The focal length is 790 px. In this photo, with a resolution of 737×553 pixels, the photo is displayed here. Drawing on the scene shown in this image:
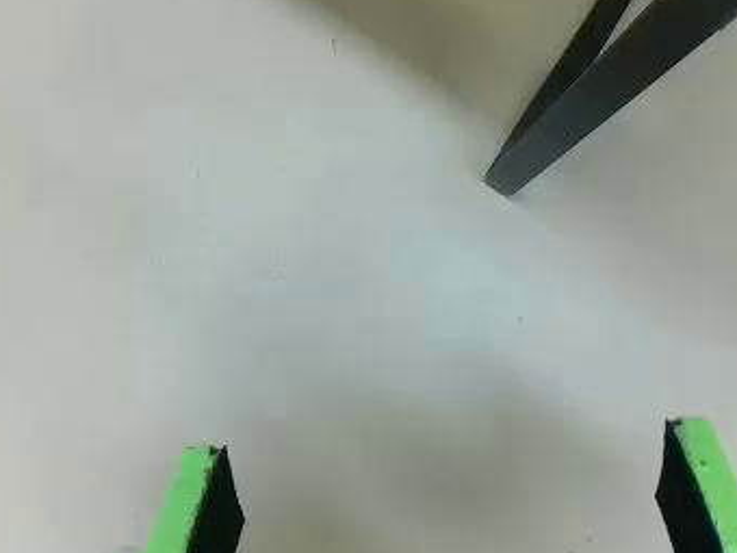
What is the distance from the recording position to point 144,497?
0.234 metres

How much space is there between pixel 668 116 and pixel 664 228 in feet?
0.128

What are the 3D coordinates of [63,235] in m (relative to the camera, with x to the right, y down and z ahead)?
(-0.097, -0.013, 0.240)

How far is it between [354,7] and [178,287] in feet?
0.353

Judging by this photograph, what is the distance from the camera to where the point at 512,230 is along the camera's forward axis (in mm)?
246

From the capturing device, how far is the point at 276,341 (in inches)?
9.46

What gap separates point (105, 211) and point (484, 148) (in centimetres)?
12.3

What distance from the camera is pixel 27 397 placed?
235 mm

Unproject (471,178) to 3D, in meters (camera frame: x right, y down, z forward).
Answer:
(0.033, -0.031, 0.247)

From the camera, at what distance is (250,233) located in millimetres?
243

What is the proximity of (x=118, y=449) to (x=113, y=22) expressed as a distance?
0.141 m

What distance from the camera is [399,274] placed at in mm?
244

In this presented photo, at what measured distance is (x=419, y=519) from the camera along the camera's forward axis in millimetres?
238

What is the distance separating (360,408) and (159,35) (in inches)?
5.42

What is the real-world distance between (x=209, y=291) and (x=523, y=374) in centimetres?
10.1

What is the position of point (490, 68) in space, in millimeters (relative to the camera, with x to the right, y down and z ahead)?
(40, -68, 250)

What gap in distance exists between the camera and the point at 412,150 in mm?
247

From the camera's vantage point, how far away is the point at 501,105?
0.250 meters
